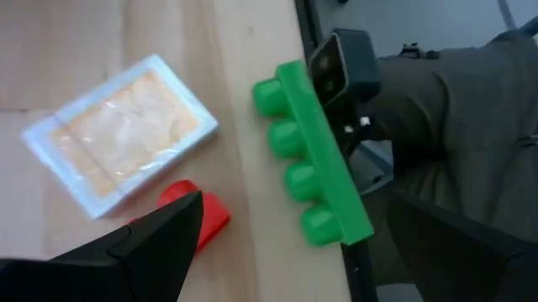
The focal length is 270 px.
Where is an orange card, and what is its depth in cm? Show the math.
Location: (118, 133)
Opposite edges: (58, 177), (182, 83)
Span in the image = √((182 − 58)² + (177 − 83)²) = 156 px
Real span ≈ 9.3 cm
Distance = focal length × real span ÷ span in the image = 270 × 9.3 ÷ 156 = 16.1 cm
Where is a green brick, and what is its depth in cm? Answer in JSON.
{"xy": [315, 159], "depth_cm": 17.6}
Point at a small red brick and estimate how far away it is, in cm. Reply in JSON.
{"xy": [213, 216], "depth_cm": 16.5}
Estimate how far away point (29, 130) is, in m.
0.169
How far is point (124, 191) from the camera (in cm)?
15.9
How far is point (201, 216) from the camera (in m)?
0.106
